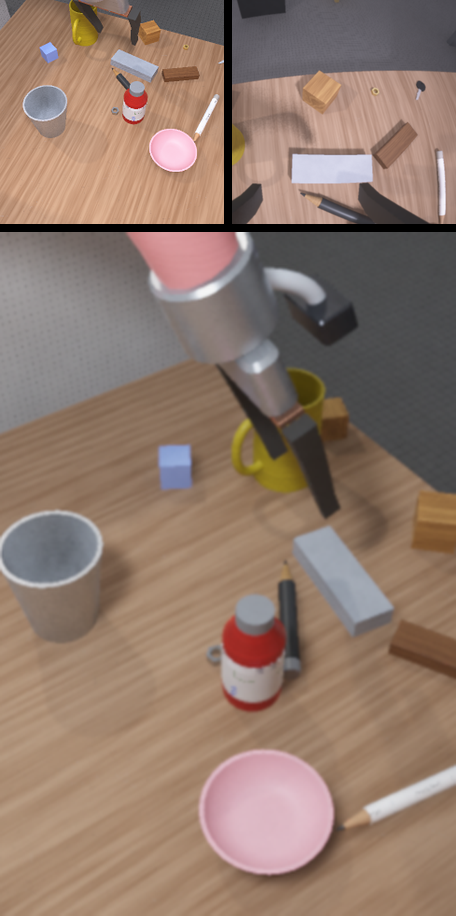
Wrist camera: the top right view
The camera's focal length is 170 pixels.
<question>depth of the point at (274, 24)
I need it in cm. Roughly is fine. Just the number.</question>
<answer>142</answer>
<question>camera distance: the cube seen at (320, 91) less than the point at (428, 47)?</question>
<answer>Yes</answer>
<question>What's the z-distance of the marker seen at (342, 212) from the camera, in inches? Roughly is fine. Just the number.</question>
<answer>8</answer>
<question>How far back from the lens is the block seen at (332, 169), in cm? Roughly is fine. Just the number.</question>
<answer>23</answer>
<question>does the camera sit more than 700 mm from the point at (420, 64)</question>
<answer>Yes</answer>
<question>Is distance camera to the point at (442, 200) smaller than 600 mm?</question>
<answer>Yes</answer>
